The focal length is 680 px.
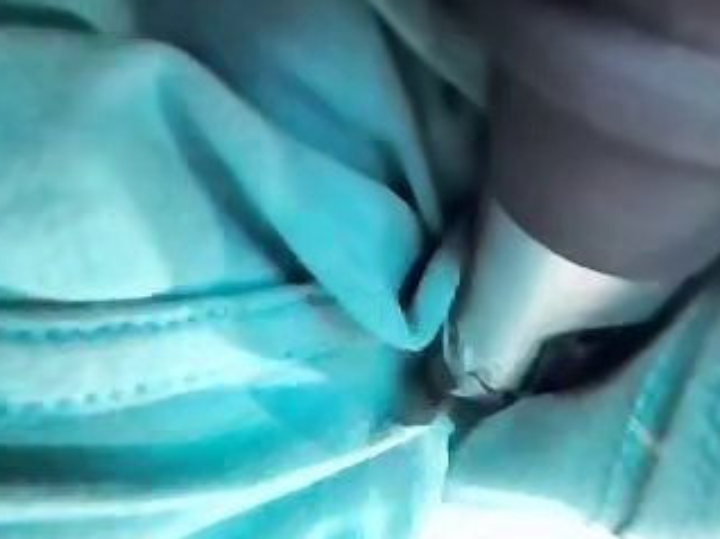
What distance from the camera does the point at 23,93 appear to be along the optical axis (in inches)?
2.44

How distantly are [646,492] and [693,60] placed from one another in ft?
0.153

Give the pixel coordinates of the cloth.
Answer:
(21, 152)

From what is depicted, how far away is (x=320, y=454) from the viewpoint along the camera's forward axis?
0.256ft

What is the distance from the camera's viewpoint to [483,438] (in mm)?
91

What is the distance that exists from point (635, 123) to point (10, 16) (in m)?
0.059

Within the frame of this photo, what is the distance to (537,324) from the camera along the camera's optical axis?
0.236ft

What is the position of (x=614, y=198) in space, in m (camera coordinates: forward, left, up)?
(0.058, -0.023, 0.006)

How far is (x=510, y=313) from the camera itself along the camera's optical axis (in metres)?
0.072

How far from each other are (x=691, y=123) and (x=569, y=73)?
10 mm

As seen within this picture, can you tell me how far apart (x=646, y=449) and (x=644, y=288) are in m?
0.019

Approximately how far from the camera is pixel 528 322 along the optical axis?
0.237 ft

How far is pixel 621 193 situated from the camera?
5.8cm

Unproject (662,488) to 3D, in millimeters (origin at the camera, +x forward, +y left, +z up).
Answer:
(72, -32, -23)

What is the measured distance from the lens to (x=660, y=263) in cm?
6.2
